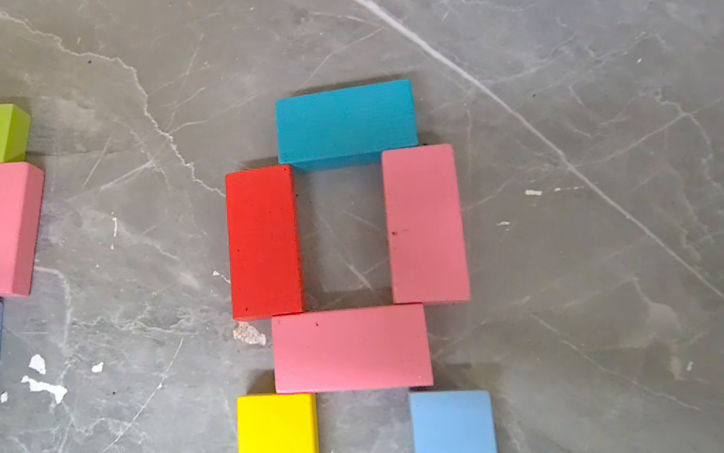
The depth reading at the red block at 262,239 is twenty-one centimetres.
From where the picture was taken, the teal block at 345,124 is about twenty-two centimetres away.
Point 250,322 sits twenty-two centimetres from the camera.
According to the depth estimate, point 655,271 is twenty-two centimetres from the camera.
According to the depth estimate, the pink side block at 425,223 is twenty-one centimetres from the camera.
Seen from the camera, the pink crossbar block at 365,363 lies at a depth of twenty centimetres.
